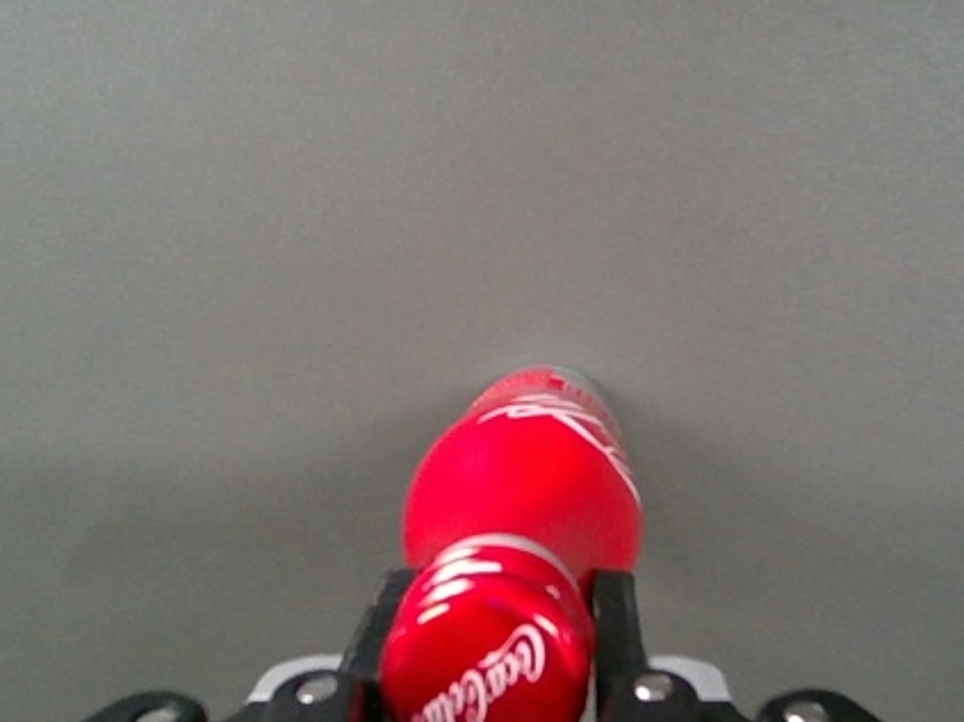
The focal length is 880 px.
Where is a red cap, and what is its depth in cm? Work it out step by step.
Location: (486, 652)
Endpoints: (384, 657), (589, 657)
Apparent size = 589 − 384 = 205 px
True size ≈ 2.9 cm
Depth = focal length × true size ÷ apparent size = 880 × 2.9 ÷ 205 = 12.4 cm
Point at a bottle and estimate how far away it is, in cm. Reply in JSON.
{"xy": [523, 509], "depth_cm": 16.4}
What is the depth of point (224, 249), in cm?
30.0
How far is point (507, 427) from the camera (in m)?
0.193
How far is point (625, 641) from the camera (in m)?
0.123
